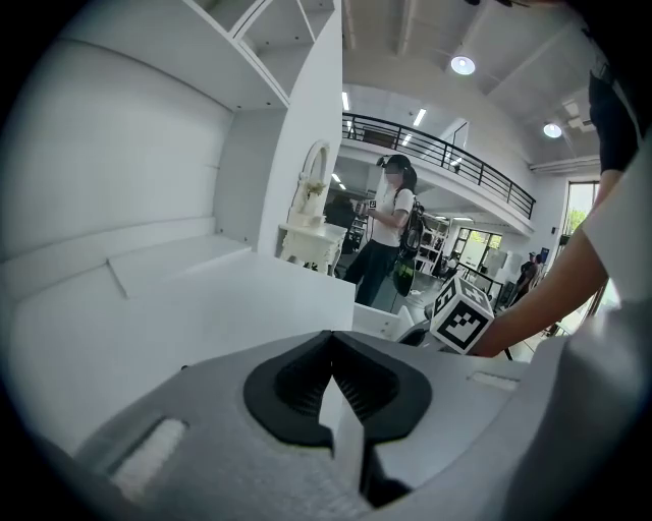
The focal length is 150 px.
Checking: how far is the point at (279, 300) from the point at (454, 244)? (in inches) Number only.

243.2

How far is the point at (390, 129) to the point at (325, 181)? (in inches) Number only.

132.5

hey which is further back, the point at (196, 346) or the point at (279, 300)

point at (279, 300)

